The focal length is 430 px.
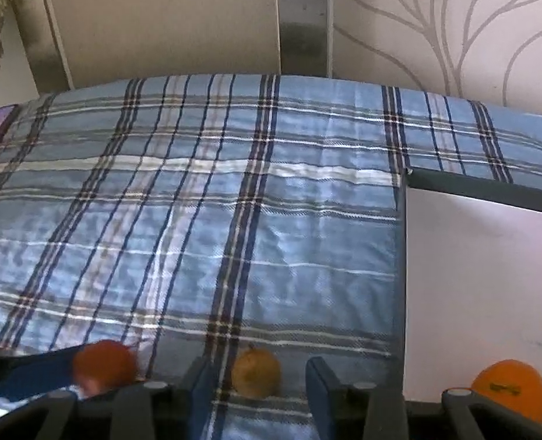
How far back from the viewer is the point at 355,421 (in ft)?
0.278

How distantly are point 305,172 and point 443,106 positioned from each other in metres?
0.155

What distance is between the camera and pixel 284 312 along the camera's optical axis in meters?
0.221

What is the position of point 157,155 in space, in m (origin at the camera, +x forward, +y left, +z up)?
(0.335, 0.090, 0.052)

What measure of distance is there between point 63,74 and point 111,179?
29.1 centimetres

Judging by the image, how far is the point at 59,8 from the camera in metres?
0.446

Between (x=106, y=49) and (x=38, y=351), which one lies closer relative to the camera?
(x=38, y=351)

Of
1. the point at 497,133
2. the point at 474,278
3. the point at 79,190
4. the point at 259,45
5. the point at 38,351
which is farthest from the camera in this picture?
the point at 259,45

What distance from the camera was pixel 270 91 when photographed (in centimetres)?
36.8

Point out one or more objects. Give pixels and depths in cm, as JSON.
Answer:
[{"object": "plaid cloth", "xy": [194, 230], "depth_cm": 26.8}]

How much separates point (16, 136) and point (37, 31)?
17.6 cm

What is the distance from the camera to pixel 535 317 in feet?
0.671

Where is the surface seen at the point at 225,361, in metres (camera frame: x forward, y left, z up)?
(0.201, 0.022, -0.068)

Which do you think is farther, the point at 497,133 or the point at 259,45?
the point at 259,45

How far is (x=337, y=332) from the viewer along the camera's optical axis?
0.210 m

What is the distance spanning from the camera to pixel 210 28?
1.487 ft

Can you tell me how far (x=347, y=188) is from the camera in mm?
296

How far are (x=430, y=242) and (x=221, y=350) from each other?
0.136 metres
